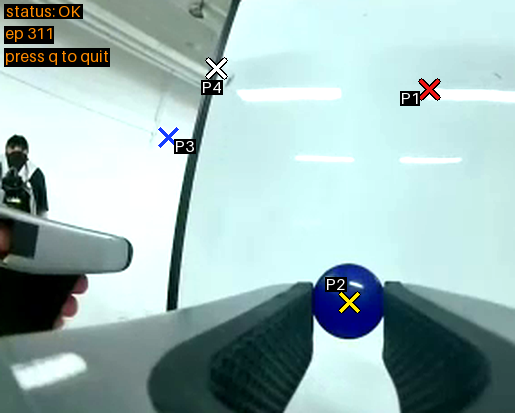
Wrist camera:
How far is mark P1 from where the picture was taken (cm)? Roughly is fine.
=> roughly 23 cm
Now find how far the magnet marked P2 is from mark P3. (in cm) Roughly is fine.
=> roughly 288 cm
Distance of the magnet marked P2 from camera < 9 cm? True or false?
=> false
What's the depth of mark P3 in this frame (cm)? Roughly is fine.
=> roughly 274 cm
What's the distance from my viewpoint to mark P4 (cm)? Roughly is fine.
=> roughly 43 cm
